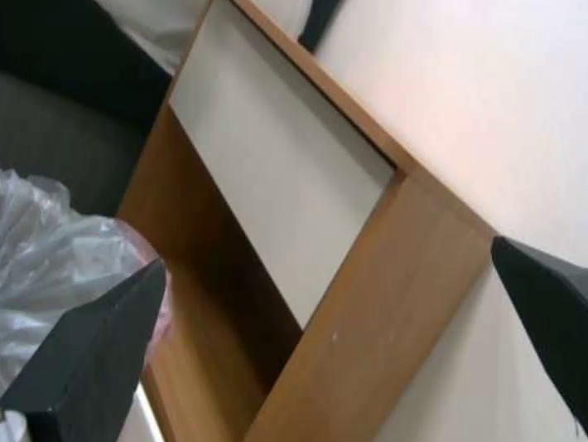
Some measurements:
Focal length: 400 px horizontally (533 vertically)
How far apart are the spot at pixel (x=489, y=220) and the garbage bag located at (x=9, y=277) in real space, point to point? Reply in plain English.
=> It comes to 0.60 metres.
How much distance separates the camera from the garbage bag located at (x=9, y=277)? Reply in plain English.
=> The garbage bag located at (x=9, y=277) sits about 0.28 metres away.
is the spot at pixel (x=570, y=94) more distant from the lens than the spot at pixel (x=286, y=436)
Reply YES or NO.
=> YES.
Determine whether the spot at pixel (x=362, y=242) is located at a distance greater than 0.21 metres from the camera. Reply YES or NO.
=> YES.
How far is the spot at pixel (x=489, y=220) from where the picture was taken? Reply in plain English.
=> The camera is 0.61 metres from the spot at pixel (x=489, y=220).
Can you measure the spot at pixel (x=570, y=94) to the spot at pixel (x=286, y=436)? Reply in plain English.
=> Close to 0.53 metres.
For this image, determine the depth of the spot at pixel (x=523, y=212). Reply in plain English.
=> About 0.58 metres.
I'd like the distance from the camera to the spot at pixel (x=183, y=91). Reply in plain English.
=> 0.60 metres, roughly.
